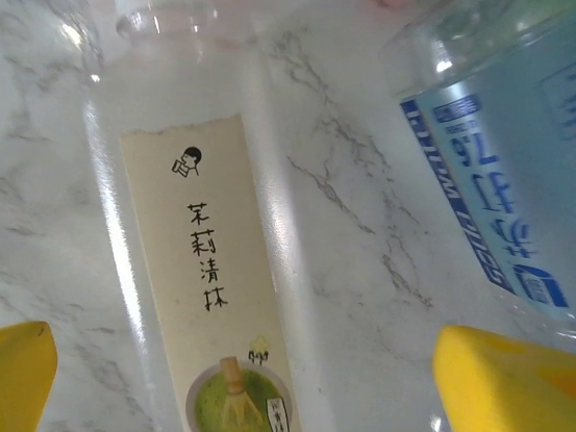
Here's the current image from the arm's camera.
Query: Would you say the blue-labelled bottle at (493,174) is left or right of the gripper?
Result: right
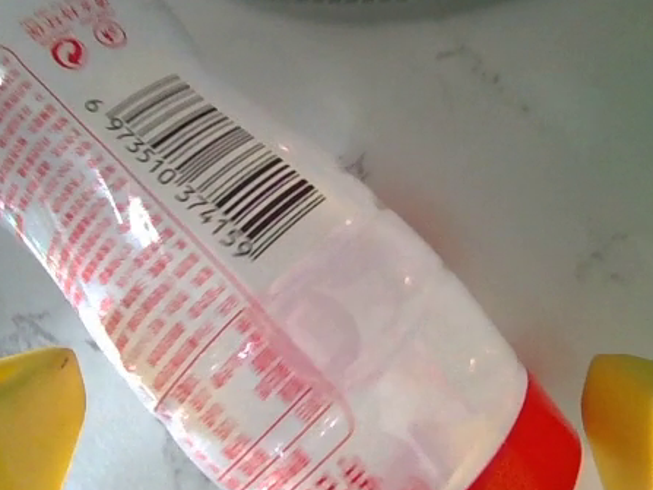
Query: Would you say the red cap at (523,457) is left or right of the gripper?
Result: right
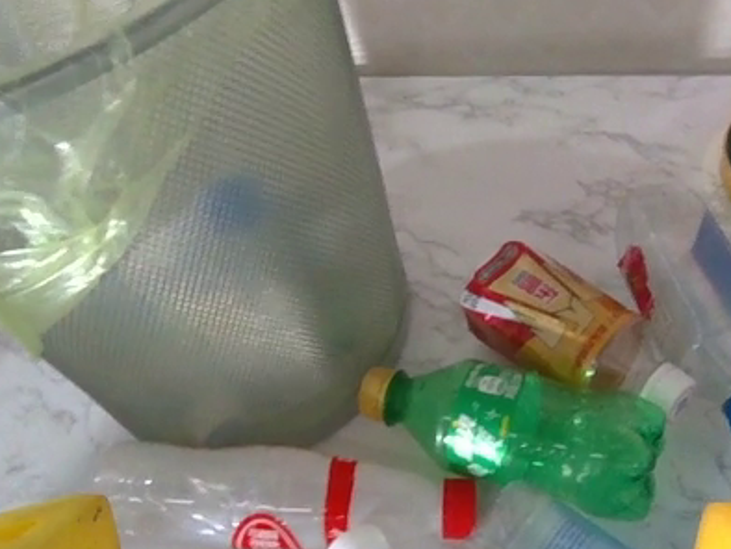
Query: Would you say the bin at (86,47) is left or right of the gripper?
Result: left
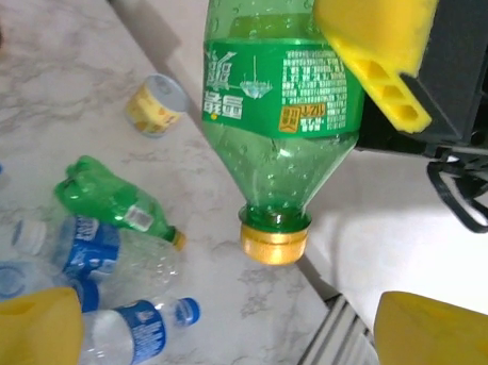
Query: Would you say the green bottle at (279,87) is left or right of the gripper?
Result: right
